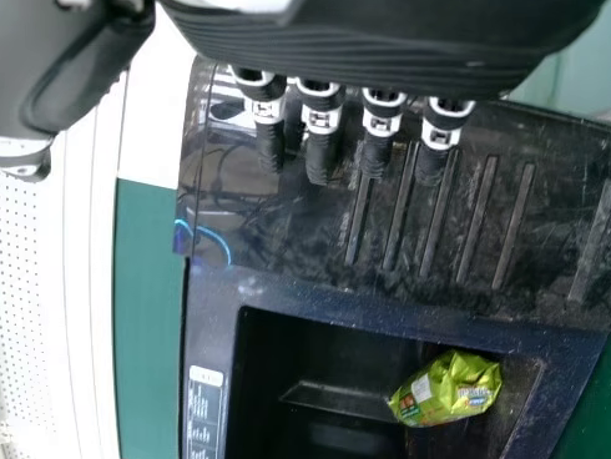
Distance (the surface at column 529, row 182, the surface at column 0, row 343): 86 cm.
the surface at column 0, row 343 z-depth: 71 cm.
range the surface at column 212, row 278 to the surface at column 274, row 175: 7 cm.
the surface at column 274, row 175 distance from lens: 20 cm.
measured depth of the surface at column 284, row 293: 23 cm.
the surface at column 225, row 289 depth: 24 cm.
the surface at column 388, row 314 depth value: 23 cm.
viewer distance to the surface at column 529, row 182: 18 cm.
